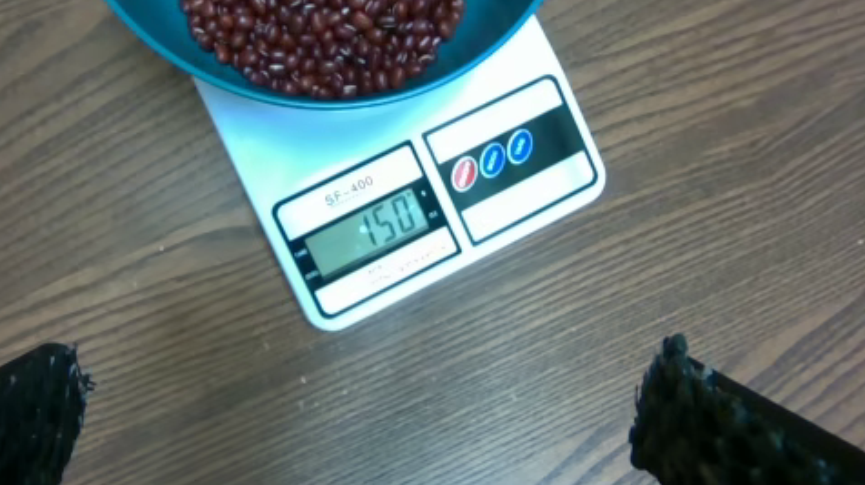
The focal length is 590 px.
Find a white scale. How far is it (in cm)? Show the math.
Pixel: (402, 186)
Edge pixels: (257, 211), (560, 70)
Size in pixels = sqrt((560 - 257)^2 + (211 - 70)^2) = 334 px
Actual size: about 15.1 cm
Depth = focal length * actual size / size in pixels = 590 * 15.1 / 334 = 26.7 cm
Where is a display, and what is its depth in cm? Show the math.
Pixel: (378, 226)
Edge pixels: (312, 259), (420, 208)
Size in pixels = sqrt((420 - 312)^2 + (259 - 208)^2) = 119 px
Actual size: about 5.3 cm
Depth = focal length * actual size / size in pixels = 590 * 5.3 / 119 = 26.3 cm
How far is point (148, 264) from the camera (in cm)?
26.7
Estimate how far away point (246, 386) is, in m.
0.265
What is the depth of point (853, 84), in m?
0.306
